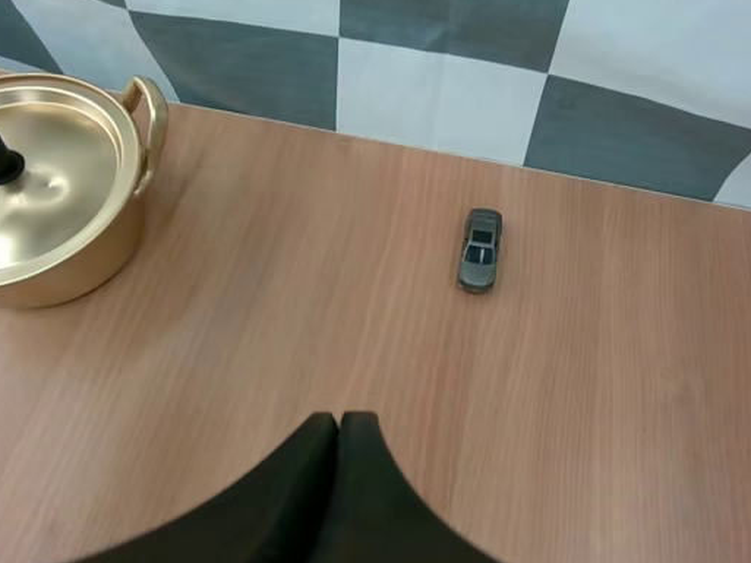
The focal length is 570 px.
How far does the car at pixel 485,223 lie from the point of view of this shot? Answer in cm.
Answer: 41.2 cm from the camera.
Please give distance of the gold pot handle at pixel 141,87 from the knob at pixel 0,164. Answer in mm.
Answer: My estimate is 95 mm.
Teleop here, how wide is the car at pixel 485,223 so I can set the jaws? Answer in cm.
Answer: I'd estimate 2.6 cm.
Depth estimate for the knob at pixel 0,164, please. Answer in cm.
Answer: I'd say 33.8 cm.
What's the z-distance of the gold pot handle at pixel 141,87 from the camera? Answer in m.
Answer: Looks like 0.367 m.
